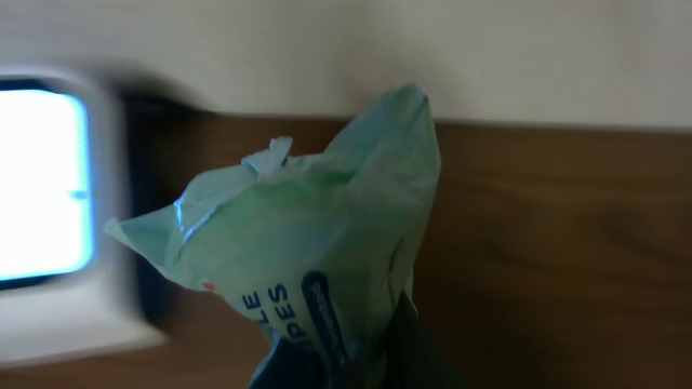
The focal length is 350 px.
What's the distance to the point at [482, 133] from the camera position (millimeters)? Reply in plain English.
Roughly 259 millimeters from the viewpoint.

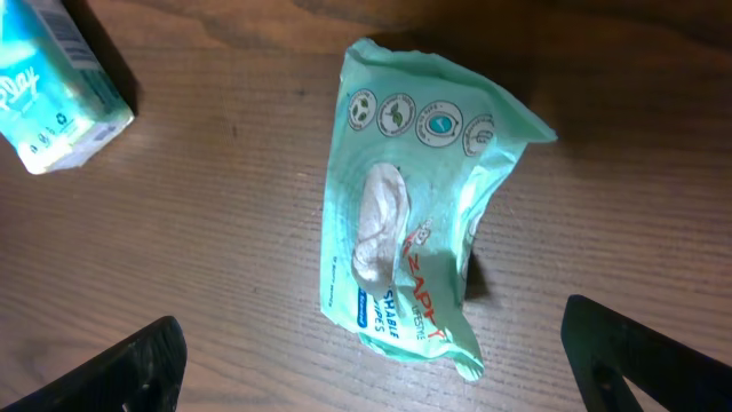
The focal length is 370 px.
What's the distance to the point at [697, 160] from the camera position (millimeters)? Reply in plain English.
Roughly 124 millimeters from the viewpoint.

